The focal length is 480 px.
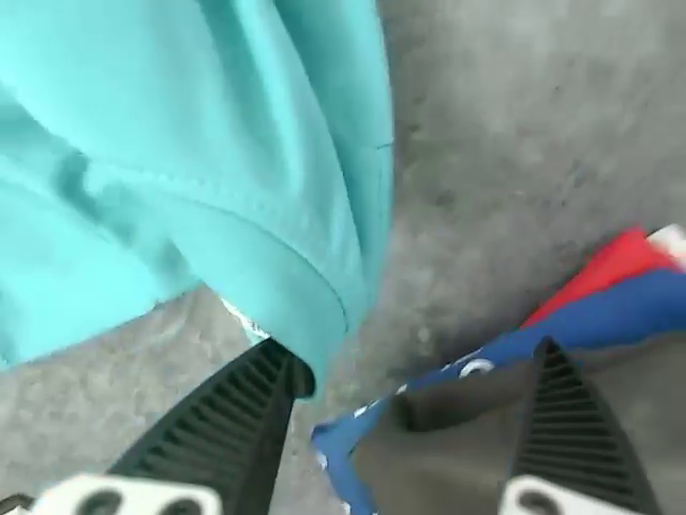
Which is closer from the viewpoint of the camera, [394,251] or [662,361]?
[662,361]

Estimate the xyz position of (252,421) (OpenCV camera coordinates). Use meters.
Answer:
(-0.020, 0.032, 0.095)

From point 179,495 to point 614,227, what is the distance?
0.19 metres

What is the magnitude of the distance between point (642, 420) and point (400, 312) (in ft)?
0.31

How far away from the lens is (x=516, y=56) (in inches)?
6.78

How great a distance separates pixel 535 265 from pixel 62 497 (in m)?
0.18

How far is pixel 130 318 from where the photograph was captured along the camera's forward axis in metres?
0.20

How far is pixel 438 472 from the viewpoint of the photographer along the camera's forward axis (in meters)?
0.17

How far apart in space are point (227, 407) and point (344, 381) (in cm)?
13.3

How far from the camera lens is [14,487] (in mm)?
250

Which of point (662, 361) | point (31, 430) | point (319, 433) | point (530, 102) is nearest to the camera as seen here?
point (662, 361)

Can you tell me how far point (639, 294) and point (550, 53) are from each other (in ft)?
0.31

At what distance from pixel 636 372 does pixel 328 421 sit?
0.443 feet

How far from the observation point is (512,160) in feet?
0.61

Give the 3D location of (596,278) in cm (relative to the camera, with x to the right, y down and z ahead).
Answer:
(9.6, 0.8, 19.2)

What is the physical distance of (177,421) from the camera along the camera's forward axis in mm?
91

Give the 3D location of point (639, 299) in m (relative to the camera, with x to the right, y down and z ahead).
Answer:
(0.105, 0.015, 0.179)

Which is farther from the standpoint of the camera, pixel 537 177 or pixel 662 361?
pixel 537 177

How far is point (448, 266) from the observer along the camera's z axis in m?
0.20

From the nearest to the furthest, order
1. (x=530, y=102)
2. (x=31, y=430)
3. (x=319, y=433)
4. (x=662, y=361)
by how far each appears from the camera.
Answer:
1. (x=662, y=361)
2. (x=530, y=102)
3. (x=319, y=433)
4. (x=31, y=430)

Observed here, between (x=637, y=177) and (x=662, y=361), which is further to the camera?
(x=637, y=177)

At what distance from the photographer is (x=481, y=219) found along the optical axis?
0.639 ft

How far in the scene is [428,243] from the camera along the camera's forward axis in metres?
0.20
